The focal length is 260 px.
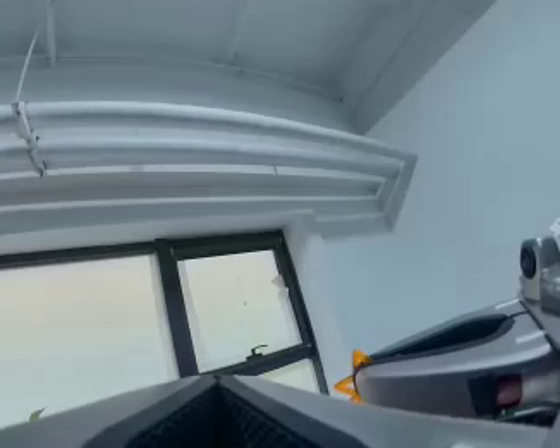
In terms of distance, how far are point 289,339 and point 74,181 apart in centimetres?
158.2

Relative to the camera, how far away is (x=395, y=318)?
186.3 cm

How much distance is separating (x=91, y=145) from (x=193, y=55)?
1.329 metres

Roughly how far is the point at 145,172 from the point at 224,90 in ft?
3.410

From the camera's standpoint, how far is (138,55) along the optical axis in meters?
1.541

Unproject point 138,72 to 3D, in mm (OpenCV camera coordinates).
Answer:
(-917, -1084, 1492)

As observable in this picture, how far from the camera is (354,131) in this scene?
99.69 inches

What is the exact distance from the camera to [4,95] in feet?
2.978

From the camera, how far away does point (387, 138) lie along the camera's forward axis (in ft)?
7.502

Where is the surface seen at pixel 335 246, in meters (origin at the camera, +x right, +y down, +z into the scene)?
(0.390, 0.152, 1.840)

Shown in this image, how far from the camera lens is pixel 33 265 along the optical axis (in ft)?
3.244

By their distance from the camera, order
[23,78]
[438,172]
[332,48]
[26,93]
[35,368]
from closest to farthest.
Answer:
[23,78] → [35,368] → [26,93] → [438,172] → [332,48]

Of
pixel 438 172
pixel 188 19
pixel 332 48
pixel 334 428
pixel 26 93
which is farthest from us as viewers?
pixel 332 48

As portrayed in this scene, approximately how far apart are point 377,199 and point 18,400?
2.935 metres

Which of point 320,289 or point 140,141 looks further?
point 320,289

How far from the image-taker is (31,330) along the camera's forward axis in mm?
865

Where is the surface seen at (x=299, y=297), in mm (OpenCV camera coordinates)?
(144, 497, 1742)

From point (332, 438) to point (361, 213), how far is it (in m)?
2.219

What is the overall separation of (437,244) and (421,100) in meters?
1.139

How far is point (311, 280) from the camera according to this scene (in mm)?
1689

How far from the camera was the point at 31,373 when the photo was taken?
30.59 inches

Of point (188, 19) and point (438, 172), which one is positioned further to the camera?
point (438, 172)

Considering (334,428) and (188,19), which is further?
(188,19)
